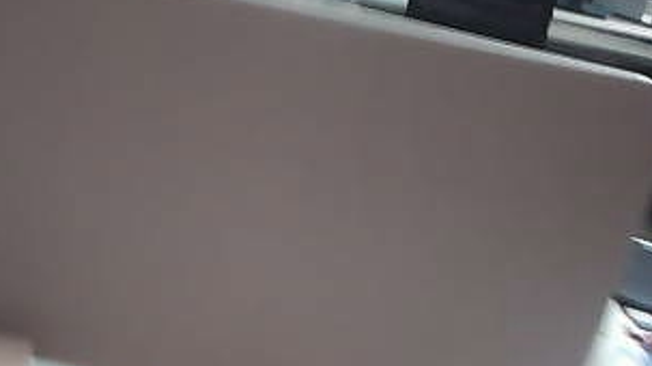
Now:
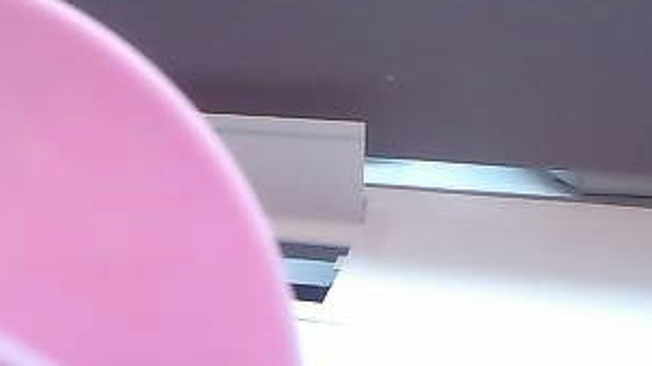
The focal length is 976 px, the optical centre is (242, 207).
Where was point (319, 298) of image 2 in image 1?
out of view
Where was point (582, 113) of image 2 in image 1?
[174, 355]
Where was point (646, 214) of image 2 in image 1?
out of view
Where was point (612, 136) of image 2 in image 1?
out of view
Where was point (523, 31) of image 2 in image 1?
[145, 302]
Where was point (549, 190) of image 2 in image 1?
out of view
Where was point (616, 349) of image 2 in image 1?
out of view
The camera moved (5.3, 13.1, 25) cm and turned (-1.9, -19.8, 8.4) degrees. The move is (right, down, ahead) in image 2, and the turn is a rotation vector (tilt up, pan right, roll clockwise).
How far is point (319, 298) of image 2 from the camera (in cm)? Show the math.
Match in image 1: out of view, so can't triangulate
Depth ~ 46.3 cm
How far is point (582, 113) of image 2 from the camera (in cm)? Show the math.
Match in image 1: (174, 355)
Lens distortion: small
Without the rotation = (174, 355) rotated by (1.9, 19.8, -8.4) degrees = (538, 310)
Parallax in y = 310 - 113 = 197 px
Pixels from centre = 310 - 207 = 103 px
Depth = (focal length * move down - pixels from centre * move ahead) / parallax = (976 * 13.1 - 103 * 25) / 197 = (12785.6 - 2575) / 197 = 10210.6 / 197 = 51.8 cm
